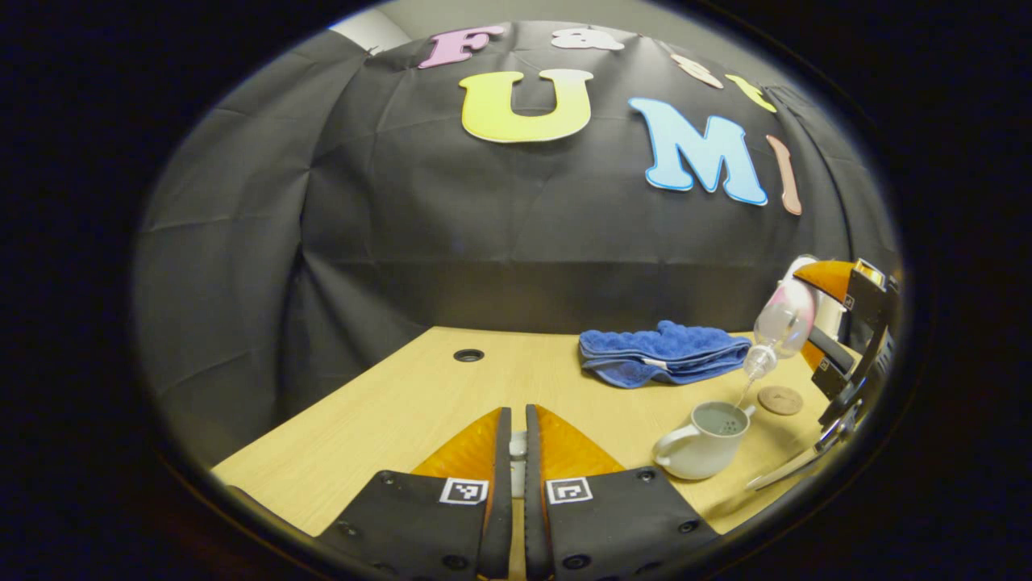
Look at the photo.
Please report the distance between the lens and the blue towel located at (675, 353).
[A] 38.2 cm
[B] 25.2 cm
[A]
